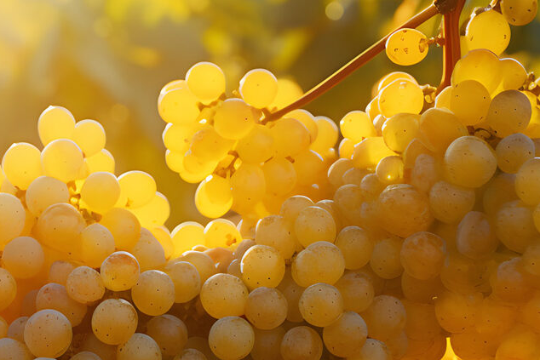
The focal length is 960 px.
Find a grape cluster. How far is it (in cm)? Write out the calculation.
Location: (244, 140)
Edges: (157, 102), (324, 180)
Size in pixels = √((324 - 157)² + (180 - 102)²) = 184 px
Physical size ≈ 6.2 cm
Distance = focal length × physical size / size in pixels = 960 × 6.2 / 184 = 32.3 cm
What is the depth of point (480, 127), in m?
0.292
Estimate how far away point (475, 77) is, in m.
0.293
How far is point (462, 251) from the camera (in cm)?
28.0
